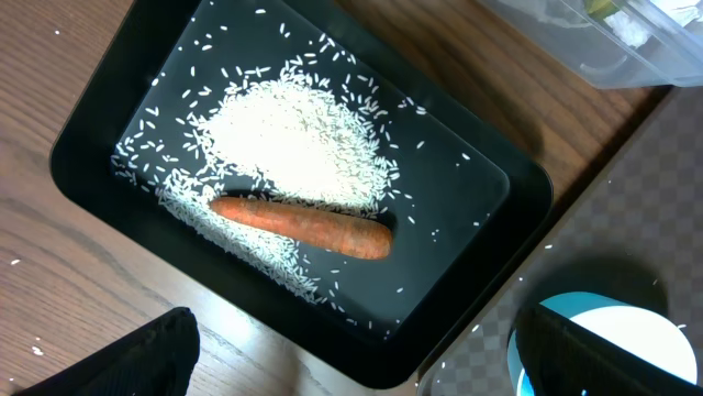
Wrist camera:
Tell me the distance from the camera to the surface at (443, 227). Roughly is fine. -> Around 0.26m.
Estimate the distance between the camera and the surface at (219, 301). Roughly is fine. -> I'd say 0.28m.
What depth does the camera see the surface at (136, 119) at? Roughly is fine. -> Depth: 0.25m.
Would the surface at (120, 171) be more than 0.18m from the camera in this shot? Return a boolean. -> True
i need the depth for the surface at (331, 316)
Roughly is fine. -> Close to 0.28m.
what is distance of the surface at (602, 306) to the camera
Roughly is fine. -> The depth is 0.23m.
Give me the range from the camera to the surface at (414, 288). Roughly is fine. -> Around 0.27m.
